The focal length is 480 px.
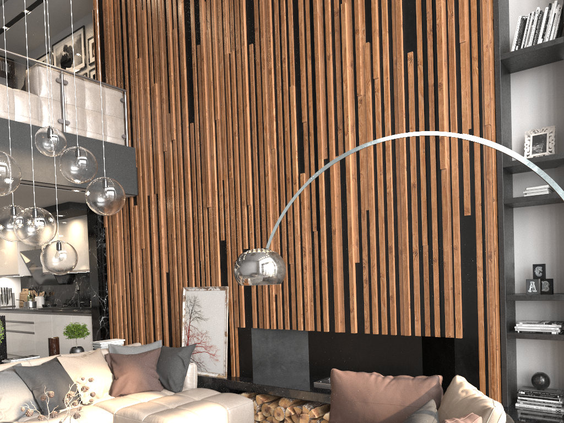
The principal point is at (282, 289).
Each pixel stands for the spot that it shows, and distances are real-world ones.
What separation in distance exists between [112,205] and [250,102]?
2586 millimetres

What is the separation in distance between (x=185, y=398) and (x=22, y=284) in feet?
20.4

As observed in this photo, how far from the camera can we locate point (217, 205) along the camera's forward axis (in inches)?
211

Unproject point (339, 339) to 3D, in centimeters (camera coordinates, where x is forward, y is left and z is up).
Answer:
(500, -59, -51)

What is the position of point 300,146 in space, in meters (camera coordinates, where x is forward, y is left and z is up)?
(4.65, -0.18, 1.38)

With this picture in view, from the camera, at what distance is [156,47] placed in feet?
19.2

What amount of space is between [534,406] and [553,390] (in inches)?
7.5

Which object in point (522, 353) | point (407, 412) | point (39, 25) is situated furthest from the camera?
point (39, 25)

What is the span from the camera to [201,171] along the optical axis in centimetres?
549

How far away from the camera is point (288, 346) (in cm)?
521

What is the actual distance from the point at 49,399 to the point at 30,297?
5.22 meters

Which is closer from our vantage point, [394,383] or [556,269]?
[394,383]

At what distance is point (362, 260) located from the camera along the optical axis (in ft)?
14.1

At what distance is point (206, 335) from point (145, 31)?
12.5 ft

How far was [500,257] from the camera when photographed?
3.74m

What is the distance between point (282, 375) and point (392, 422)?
2302 millimetres

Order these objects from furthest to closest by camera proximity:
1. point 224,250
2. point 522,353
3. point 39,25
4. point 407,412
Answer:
point 39,25
point 224,250
point 522,353
point 407,412

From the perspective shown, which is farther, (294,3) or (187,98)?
(187,98)

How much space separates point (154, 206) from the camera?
600 cm

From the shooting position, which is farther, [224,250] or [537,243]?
[224,250]

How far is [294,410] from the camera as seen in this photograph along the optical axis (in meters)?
4.68

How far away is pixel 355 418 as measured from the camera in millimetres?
3122

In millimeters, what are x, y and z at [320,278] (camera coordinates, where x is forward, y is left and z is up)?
(4578, -364, 105)
